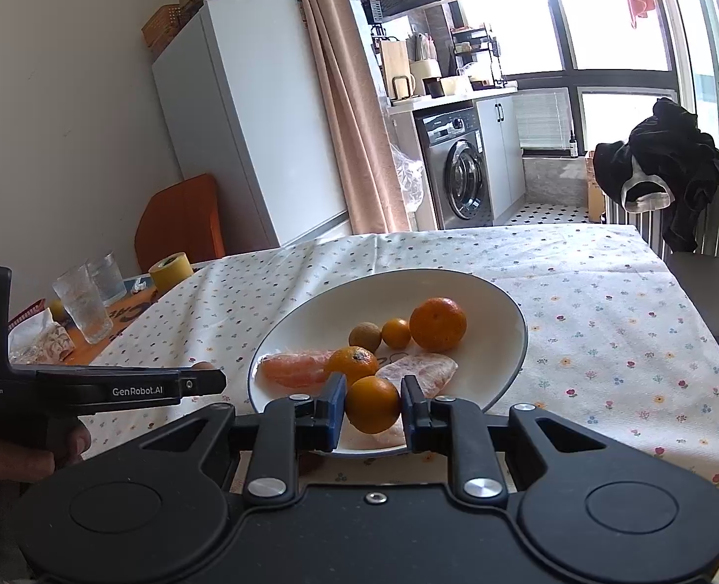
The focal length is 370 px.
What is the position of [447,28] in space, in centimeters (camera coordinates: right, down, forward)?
(63.7, -199.6, 220.4)

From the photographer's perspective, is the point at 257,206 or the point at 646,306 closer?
the point at 646,306

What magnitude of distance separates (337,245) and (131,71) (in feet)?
4.271

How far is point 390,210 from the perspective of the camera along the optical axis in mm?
1371

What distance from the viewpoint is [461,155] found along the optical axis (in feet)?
5.825

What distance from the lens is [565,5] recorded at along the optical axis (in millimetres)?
1605

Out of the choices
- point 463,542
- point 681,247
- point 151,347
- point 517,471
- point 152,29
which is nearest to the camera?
point 463,542

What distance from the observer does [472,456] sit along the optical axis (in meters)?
0.066

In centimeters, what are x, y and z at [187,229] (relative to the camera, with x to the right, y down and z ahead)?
(-59.0, -21.2, 115.0)

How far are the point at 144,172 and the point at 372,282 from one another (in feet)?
4.307

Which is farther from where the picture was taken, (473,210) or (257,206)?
(473,210)

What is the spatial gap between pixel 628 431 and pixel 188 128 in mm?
1419

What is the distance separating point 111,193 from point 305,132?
782 millimetres

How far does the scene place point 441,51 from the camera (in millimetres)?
2315

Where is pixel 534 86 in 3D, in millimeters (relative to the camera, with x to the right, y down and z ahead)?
(1246, -1487, 2133)

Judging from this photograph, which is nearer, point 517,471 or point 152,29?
point 517,471

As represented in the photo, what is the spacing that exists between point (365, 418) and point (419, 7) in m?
2.606

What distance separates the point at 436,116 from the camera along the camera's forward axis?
5.218 ft

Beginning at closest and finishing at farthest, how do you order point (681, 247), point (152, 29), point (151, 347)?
point (151, 347)
point (681, 247)
point (152, 29)

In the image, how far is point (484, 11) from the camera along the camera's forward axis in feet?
6.749

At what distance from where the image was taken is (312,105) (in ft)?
3.695

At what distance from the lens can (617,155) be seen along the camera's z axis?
843mm

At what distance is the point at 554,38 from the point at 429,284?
8.738 feet
